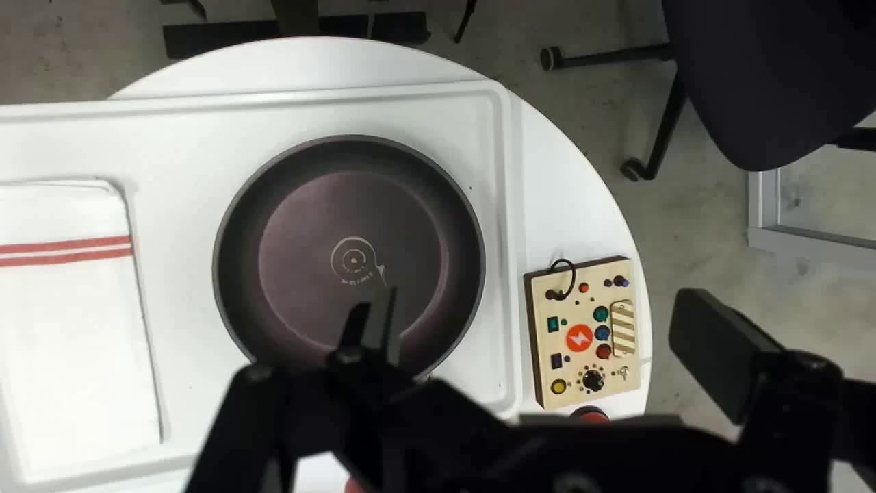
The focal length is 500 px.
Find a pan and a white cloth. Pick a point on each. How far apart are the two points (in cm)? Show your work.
Pan: pixel (351, 221), depth ~ 60.9 cm
White cloth: pixel (77, 384), depth ~ 59.4 cm
Difference in the image plane ~ 37.5 cm
Depth difference = 60.9 - 59.4 = 1.5 cm
Distance = sqrt(difference in the image plane**2 + depth difference**2) = sqrt(37.5**2 + 1.5**2) = 37.5 cm
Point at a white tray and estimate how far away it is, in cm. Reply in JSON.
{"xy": [178, 148], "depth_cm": 56.7}
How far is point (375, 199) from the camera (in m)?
0.610
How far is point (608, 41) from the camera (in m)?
1.286
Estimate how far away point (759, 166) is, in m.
0.905
